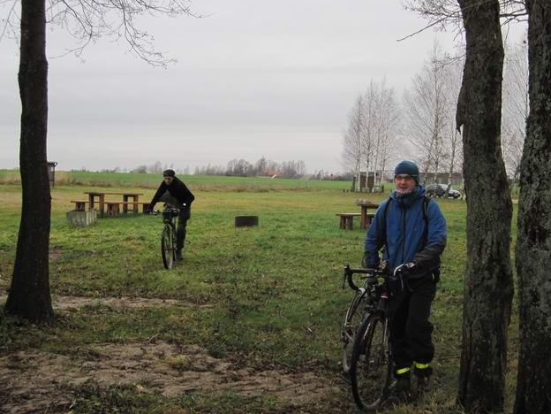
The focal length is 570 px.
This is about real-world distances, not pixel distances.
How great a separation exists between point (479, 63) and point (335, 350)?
11.3 feet

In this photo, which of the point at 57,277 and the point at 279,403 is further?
the point at 57,277

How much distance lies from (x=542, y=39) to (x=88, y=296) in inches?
290

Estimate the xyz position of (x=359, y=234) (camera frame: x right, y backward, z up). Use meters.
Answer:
(2.53, -16.85, -0.83)

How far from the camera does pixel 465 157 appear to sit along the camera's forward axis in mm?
4486

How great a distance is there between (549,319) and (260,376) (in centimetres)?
279

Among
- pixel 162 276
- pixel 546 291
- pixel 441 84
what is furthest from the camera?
pixel 441 84

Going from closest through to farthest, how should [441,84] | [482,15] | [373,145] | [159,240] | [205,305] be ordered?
1. [482,15]
2. [205,305]
3. [159,240]
4. [441,84]
5. [373,145]

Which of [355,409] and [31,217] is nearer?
[355,409]

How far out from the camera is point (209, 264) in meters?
11.6

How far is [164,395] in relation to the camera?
15.0ft

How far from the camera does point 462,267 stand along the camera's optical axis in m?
11.3

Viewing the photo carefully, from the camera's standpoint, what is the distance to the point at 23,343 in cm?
573

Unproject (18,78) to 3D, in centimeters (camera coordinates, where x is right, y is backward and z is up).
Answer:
(-293, -662, 147)

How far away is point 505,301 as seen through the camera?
437 cm

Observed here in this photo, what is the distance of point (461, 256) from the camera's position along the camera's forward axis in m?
12.7

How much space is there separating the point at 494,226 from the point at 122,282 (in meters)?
7.11

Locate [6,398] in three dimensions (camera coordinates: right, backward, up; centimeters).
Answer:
(-195, -423, -139)

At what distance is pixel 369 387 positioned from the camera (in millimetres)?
4750

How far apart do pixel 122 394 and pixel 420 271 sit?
2573 millimetres

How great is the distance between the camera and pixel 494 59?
4391mm

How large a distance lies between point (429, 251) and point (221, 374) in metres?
2.27

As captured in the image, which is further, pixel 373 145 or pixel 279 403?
pixel 373 145
